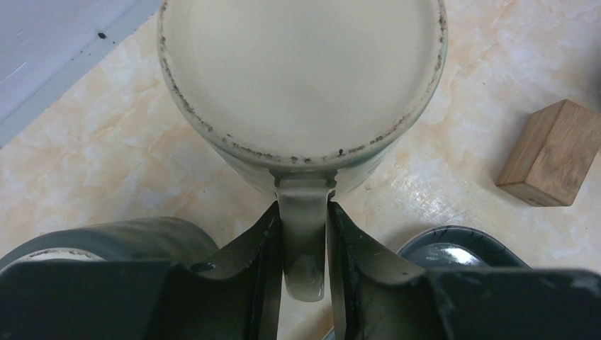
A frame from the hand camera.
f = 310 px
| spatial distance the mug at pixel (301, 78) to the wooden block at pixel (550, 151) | 17.9 cm. |
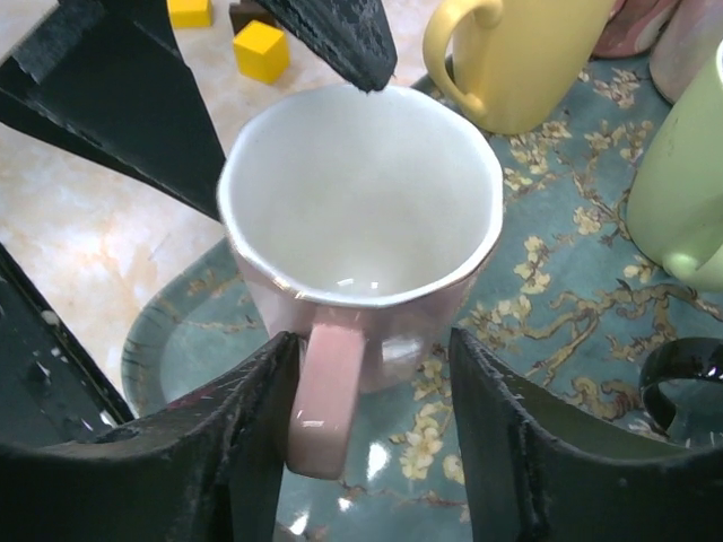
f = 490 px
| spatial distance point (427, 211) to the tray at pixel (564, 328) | 11.8 cm. |
